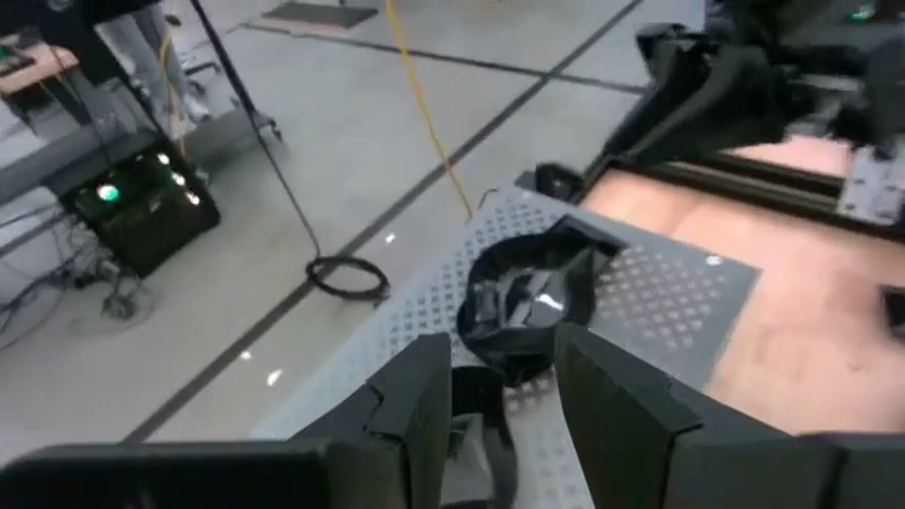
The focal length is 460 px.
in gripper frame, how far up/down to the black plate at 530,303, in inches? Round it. 3 inches down
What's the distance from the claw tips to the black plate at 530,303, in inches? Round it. 9 inches
